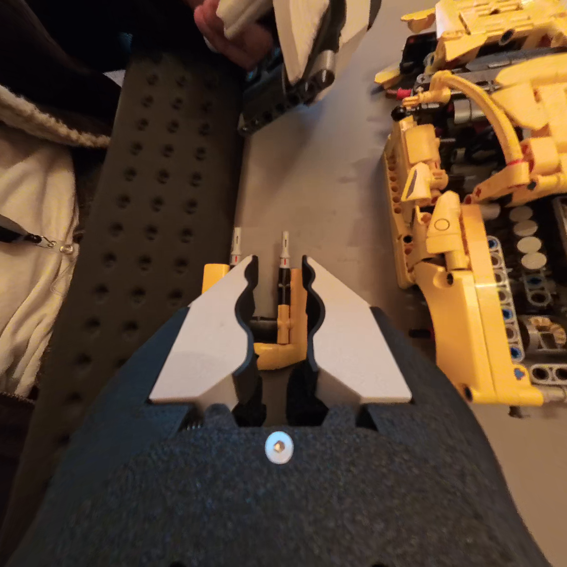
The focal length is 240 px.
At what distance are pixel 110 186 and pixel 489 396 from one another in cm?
24.4

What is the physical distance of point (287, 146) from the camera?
18.8 centimetres

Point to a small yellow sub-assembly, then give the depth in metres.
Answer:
(291, 306), 0.149 metres

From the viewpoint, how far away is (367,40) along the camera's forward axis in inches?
7.90

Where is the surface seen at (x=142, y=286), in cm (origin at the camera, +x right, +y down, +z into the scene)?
(-8.9, 0.2, 15.1)

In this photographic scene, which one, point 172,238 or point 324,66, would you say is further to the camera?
point 172,238

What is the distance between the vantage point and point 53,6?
0.188m

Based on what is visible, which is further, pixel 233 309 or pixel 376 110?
pixel 376 110

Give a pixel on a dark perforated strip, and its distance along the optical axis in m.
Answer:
(159, 214), 0.162 m

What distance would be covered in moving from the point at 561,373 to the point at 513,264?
0.052 m

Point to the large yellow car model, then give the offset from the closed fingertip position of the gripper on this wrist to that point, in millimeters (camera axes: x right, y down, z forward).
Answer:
[460, 276], offset (79, 12, -48)

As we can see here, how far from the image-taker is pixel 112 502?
42 mm

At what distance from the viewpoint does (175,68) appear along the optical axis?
188mm

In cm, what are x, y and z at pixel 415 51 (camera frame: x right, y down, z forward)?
(9.4, -16.5, 16.9)

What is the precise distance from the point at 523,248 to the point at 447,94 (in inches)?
3.58

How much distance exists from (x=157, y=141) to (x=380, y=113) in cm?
17.0

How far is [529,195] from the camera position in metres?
0.093

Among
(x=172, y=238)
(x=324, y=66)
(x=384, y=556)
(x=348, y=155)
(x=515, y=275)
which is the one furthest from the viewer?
(x=348, y=155)

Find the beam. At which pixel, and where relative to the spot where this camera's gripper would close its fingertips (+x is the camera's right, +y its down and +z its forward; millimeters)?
(270, 113), offset (-5, -59, -49)

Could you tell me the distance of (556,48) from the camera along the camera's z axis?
12.8 centimetres

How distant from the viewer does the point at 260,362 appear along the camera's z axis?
0.466 ft
